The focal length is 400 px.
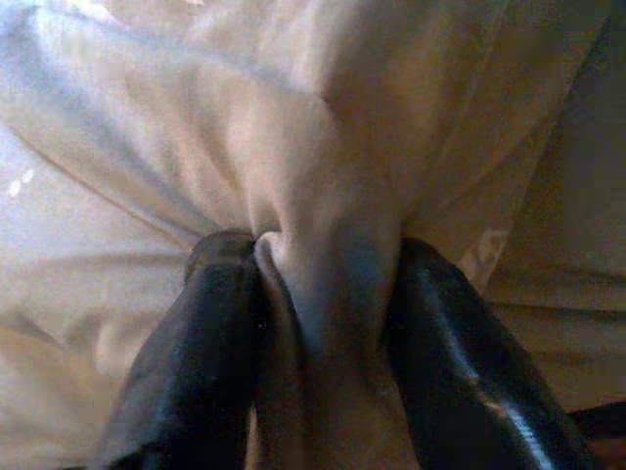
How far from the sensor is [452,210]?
0.342 feet

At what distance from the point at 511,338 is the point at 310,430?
45 mm

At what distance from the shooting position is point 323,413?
0.082 meters

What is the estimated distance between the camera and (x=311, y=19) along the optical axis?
0.230 ft

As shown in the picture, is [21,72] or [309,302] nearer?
[309,302]

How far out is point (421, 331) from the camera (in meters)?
0.069

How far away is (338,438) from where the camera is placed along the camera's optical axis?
3.30 inches

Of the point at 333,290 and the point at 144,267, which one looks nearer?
the point at 333,290

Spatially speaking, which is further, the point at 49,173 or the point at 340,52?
the point at 49,173

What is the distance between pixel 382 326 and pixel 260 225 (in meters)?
0.032

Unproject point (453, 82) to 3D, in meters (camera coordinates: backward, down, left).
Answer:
(-0.082, -0.032, -0.029)

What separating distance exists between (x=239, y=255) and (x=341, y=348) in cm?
2.8

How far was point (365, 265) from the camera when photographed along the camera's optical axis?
73 millimetres

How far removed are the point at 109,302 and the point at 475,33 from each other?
0.368 feet

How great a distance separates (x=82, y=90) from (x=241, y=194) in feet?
0.162

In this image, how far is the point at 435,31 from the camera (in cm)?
7.5

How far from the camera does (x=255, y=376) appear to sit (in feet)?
0.238

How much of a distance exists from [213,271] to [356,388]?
3.9 centimetres

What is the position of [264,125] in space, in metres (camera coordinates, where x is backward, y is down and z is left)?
(-0.072, -0.020, 0.009)

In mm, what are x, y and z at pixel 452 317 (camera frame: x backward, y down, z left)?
(-64, 14, -23)

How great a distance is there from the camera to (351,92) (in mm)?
71
